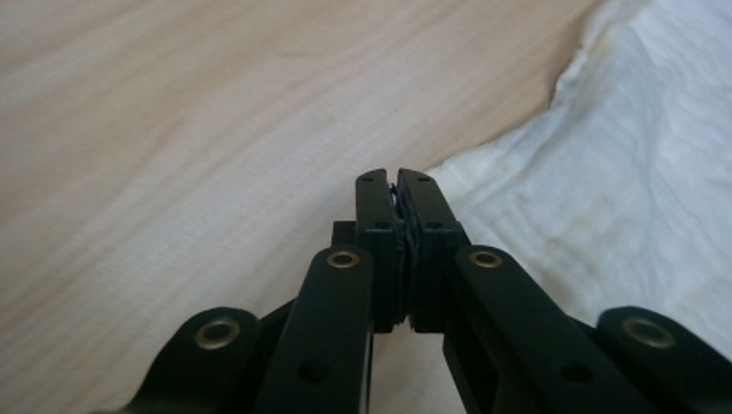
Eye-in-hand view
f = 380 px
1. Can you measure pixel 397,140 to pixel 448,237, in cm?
6.2 cm
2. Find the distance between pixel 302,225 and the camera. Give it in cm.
12.5 cm
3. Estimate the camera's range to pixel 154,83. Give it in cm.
13.9 cm
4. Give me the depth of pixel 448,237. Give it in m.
0.081 m
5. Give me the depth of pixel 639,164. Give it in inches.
5.2 in
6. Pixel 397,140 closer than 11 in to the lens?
Yes
